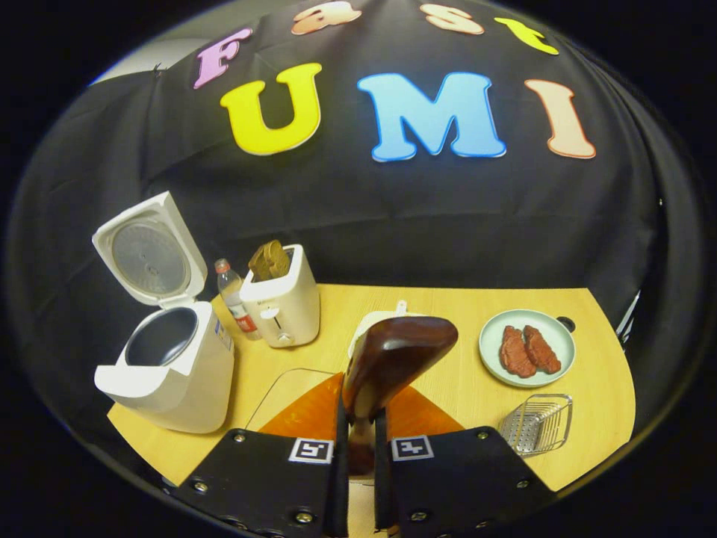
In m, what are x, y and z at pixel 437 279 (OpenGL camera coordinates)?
(0.238, -0.034, -0.696)

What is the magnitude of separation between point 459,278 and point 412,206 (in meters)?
0.278

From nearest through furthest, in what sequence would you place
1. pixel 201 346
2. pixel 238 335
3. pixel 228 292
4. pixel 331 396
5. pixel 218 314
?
pixel 331 396 → pixel 201 346 → pixel 228 292 → pixel 238 335 → pixel 218 314

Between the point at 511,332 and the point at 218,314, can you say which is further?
the point at 218,314

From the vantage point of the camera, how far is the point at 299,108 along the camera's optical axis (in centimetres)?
49.9

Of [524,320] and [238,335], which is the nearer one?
[524,320]

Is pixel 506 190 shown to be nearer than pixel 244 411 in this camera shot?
No

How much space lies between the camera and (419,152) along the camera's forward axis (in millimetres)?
531

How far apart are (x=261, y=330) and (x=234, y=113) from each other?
2.319 ft

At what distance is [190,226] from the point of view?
0.761m

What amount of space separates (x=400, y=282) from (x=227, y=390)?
0.581 metres

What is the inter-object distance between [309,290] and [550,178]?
71.4 centimetres

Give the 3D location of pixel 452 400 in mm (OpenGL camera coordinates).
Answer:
(156, -245, -316)

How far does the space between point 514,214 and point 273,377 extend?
0.729 m

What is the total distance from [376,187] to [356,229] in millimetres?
148

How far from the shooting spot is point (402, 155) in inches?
21.49

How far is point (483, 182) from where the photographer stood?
0.520m

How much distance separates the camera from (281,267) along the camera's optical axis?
0.483 m

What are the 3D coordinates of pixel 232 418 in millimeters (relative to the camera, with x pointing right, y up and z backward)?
(-239, -318, -323)

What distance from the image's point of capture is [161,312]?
14.94 inches

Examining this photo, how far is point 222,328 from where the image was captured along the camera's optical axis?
0.415 meters

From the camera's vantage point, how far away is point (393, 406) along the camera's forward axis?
9.5 centimetres

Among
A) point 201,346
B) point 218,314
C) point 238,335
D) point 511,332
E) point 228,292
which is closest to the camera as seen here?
point 201,346
